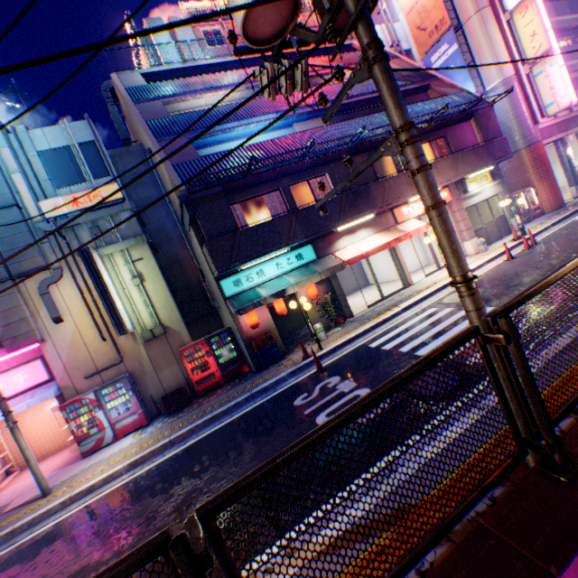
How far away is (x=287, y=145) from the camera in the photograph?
41.3 feet

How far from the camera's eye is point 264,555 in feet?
13.2

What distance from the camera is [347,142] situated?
12922 millimetres

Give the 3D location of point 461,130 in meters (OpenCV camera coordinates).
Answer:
(10.18, -9.37, 17.09)

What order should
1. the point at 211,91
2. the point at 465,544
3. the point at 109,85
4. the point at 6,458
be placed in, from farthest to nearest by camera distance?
the point at 109,85 > the point at 211,91 > the point at 6,458 > the point at 465,544

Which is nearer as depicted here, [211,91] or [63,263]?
[63,263]

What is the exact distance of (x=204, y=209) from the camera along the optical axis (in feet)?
35.0

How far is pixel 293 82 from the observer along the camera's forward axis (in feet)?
15.5

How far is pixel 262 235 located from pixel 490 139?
14479 millimetres

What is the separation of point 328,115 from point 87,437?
507 inches

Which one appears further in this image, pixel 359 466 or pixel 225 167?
pixel 225 167

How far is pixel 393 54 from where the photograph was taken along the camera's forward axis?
19.9 meters

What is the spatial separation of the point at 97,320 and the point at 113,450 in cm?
491

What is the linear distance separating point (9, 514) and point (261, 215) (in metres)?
13.0

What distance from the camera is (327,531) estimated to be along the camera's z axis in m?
3.73

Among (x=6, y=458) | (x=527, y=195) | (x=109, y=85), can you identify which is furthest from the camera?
(x=527, y=195)

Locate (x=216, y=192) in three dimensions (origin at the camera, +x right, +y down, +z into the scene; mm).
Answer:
(-2730, -3612, 10852)

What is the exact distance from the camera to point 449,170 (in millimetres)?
14688

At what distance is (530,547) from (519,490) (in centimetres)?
44

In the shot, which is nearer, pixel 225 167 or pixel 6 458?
pixel 225 167

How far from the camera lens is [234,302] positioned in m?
11.4

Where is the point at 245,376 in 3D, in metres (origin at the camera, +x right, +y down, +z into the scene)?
(-1.83, 3.64, 12.07)

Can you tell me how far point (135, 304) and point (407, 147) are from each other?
1208cm
